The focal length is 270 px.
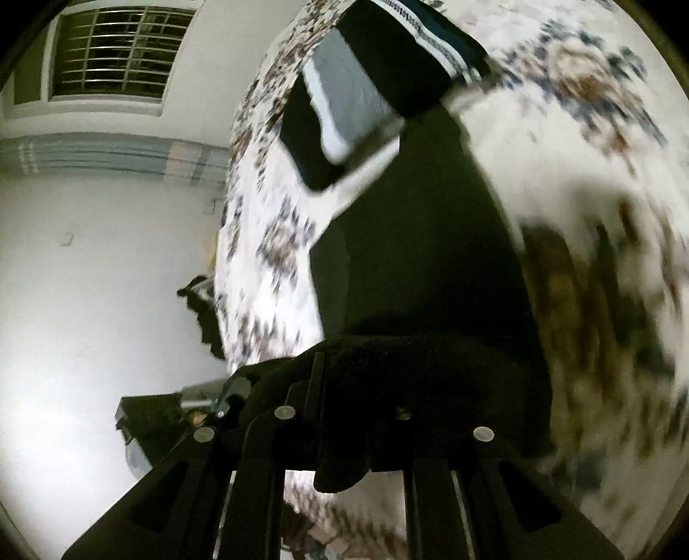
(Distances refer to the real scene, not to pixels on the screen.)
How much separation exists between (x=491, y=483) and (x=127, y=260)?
205.1 centimetres

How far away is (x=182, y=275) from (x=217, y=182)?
2.525ft

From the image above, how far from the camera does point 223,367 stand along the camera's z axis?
1.722 metres

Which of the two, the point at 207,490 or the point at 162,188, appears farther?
the point at 162,188

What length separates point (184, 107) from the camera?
1.144 metres

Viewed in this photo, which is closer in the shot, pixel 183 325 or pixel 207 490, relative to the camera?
pixel 207 490

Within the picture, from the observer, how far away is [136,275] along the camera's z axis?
4.655 feet

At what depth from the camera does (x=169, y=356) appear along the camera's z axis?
1.483 meters

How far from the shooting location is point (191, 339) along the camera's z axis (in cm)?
161.4

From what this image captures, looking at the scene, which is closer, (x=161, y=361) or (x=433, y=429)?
(x=433, y=429)

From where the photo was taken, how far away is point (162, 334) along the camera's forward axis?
4.849ft

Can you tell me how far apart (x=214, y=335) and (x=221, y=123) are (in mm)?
1413

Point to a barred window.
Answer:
[112, 52]

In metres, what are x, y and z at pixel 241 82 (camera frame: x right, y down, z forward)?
(-0.588, -1.212, 1.091)

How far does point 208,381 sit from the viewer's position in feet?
5.270

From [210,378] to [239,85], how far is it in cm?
192.6

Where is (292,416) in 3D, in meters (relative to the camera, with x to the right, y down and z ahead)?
(-0.015, 0.037, 0.072)

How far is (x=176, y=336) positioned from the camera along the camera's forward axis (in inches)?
60.78
